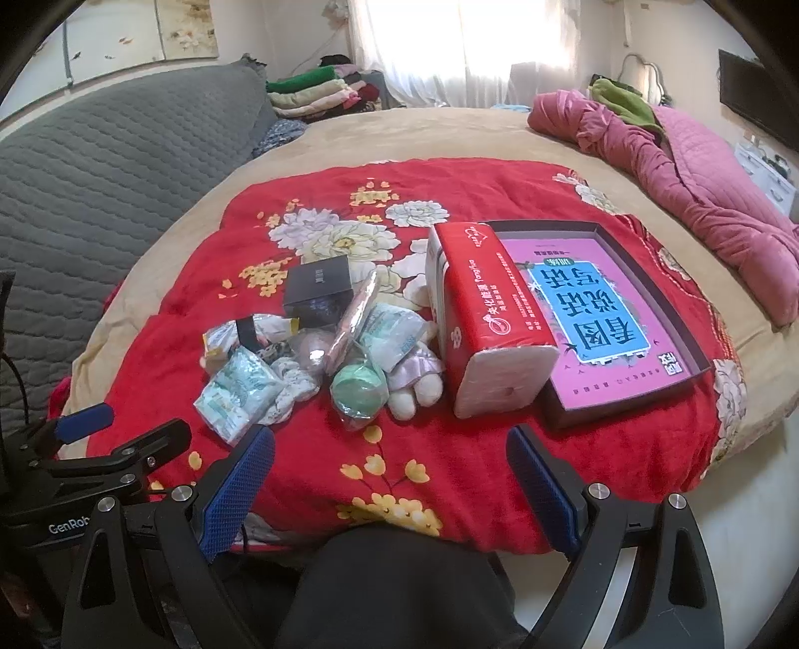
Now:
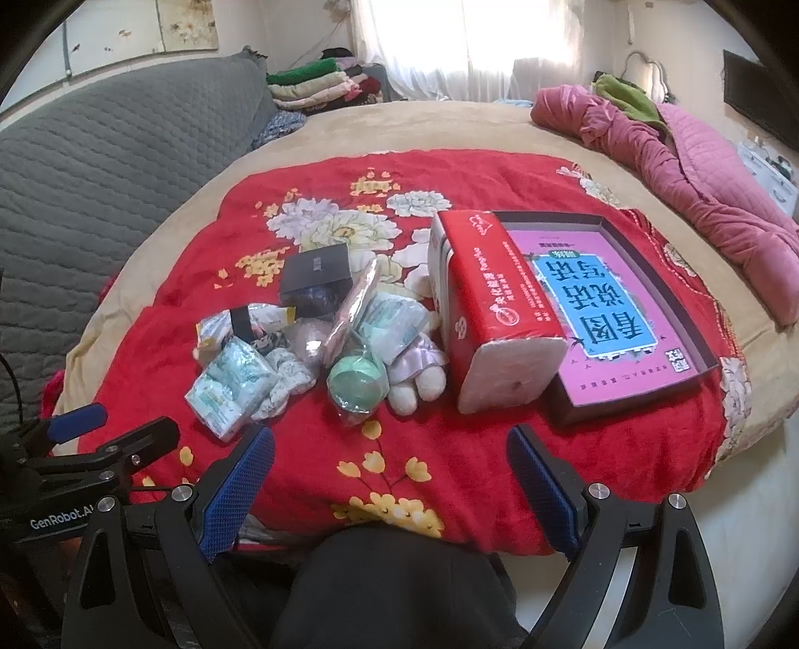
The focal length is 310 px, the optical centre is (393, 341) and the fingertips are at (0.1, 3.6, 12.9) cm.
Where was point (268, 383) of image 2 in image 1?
[274, 391]
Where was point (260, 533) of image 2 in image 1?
[267, 534]
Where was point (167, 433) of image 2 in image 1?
[179, 435]
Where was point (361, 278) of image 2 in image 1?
[361, 290]
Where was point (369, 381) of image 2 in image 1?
[370, 388]
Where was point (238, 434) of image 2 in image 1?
[244, 438]
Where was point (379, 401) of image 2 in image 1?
[379, 407]
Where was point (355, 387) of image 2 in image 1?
[357, 394]
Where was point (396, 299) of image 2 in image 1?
[395, 310]
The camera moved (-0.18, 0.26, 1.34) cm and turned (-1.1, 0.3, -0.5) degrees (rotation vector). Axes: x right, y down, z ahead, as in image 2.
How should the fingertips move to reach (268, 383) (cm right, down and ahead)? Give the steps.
Same point in image 1: (274, 391)
Lens distortion: small
Without the rotation = (274, 391) rotated by (1.1, -0.3, 0.5) degrees = (272, 384)
Disparity in x = 272 − 268 = 4 px, too small to triangulate
Depth ≈ 24.1 cm
Right of the camera ≈ -10.4 cm
Down from the camera ≈ 3.5 cm
From the fingertips = (right, down, depth) − fingertips = (-10.4, 3.5, 24.1) − (0.1, 3.6, 12.9) = (-10.5, -0.1, 11.2) cm
Between the fingers? no
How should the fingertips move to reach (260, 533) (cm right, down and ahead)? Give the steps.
Same point in image 1: (267, 534)
Lens distortion: too large to triangulate
Depth ≈ 21.8 cm
Right of the camera ≈ -11.9 cm
Down from the camera ≈ 17.2 cm
From the fingertips = (right, down, depth) − fingertips = (-11.9, 17.2, 21.8) − (0.1, 3.6, 12.9) = (-12.0, 13.6, 8.9) cm
Between the fingers? no
